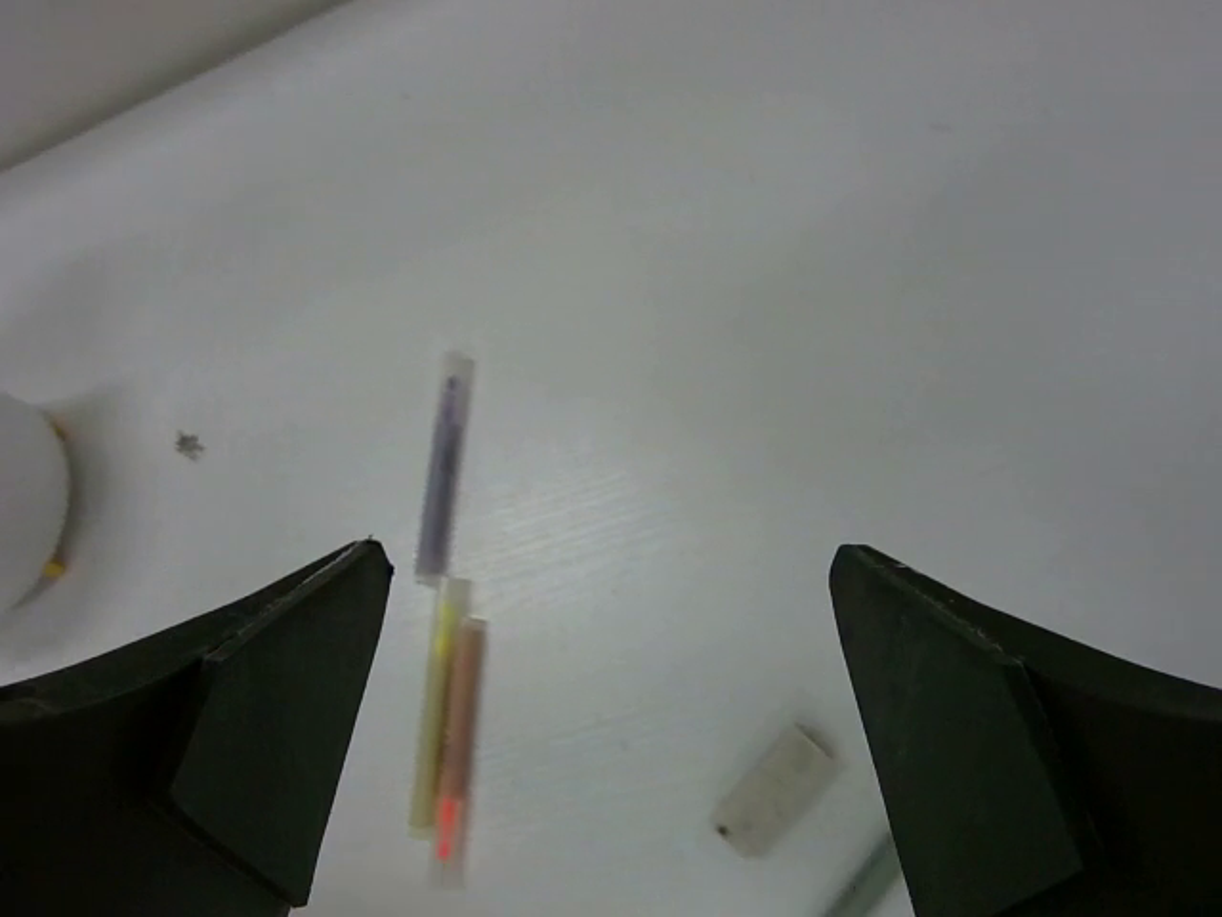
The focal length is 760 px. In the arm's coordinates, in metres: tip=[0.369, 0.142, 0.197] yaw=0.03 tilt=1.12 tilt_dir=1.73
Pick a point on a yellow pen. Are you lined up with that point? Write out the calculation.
Yellow pen: pixel (451, 591)
Spot straight below the gripper: (731, 608)
Error right in the image ≈ -0.135 m
Error up in the image ≈ 0.010 m
Image right, in the arm's axes = (cos(yaw), sin(yaw)) = (cos(0.03), sin(0.03)) = (1.000, 0.030)
Image up, in the arm's axes = (-sin(yaw), cos(yaw)) = (-0.030, 1.000)
Move = error right × image right + error up × image up = -0.135 × (1.000, 0.030) + 0.010 × (-0.030, 1.000) = (-0.135, 0.006) m
New position = tip + move = (0.369, 0.142) + (-0.135, 0.006) = (0.234, 0.148) m
Distance to move = √((-0.135)² + 0.006²) = 0.135 m
Lined up (within 0.02 m)? 0.135 ≥ 0.02, so no
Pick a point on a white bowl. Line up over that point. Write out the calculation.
White bowl: pixel (31, 449)
Spot straight below the gripper: (731, 608)
Error right in the image ≈ -0.374 m
Error up in the image ≈ 0.090 m
Image right, in the arm's axes = (cos(yaw), sin(yaw)) = (cos(0.03), sin(0.03)) = (1.000, 0.030)
Image up, in the arm's axes = (-sin(yaw), cos(yaw)) = (-0.030, 1.000)
Move = error right × image right + error up × image up = -0.374 × (1.000, 0.030) + 0.090 × (-0.030, 1.000) = (-0.377, 0.079) m
New position = tip + move = (0.369, 0.142) + (-0.377, 0.079) = (-0.008, 0.221) m
Distance to move = √((-0.377)² + 0.079²) = 0.385 m
Lined up before moving (within 0.02 m)? 0.385 ≥ 0.02, so no
